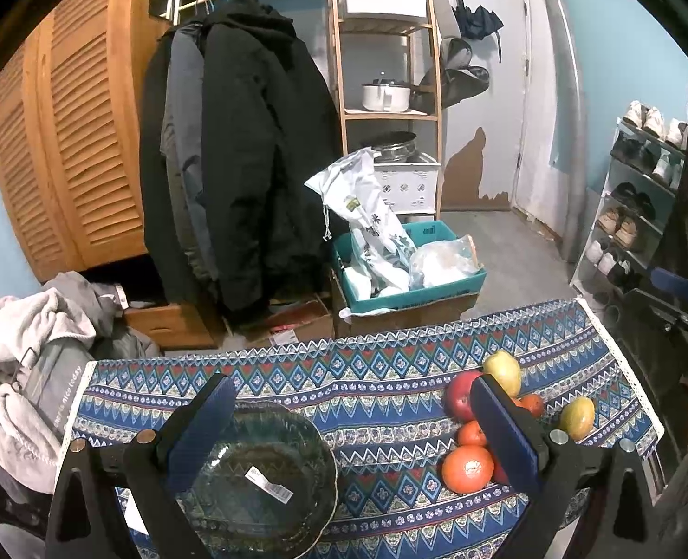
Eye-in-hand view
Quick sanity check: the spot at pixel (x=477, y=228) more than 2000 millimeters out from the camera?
No
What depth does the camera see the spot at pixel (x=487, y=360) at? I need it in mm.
Around 390 millimeters
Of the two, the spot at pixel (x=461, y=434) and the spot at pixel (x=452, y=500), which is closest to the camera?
The spot at pixel (x=452, y=500)
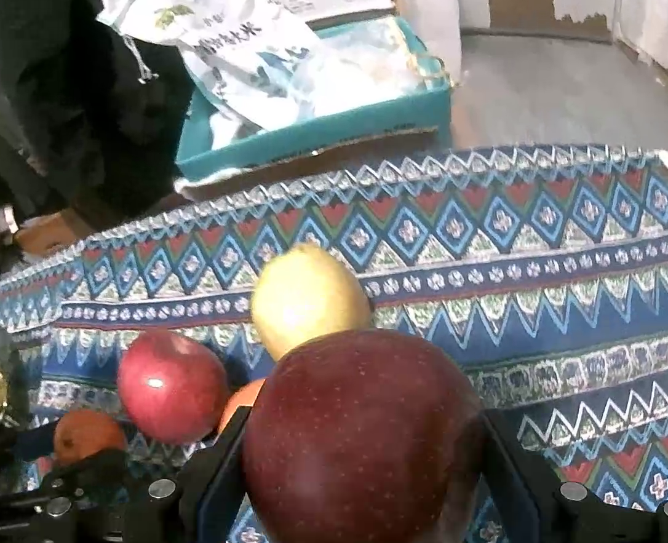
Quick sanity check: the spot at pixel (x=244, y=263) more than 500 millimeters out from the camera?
No
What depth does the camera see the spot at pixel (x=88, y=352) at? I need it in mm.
Around 280 millimeters
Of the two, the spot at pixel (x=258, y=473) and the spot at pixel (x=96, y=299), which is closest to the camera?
The spot at pixel (x=258, y=473)
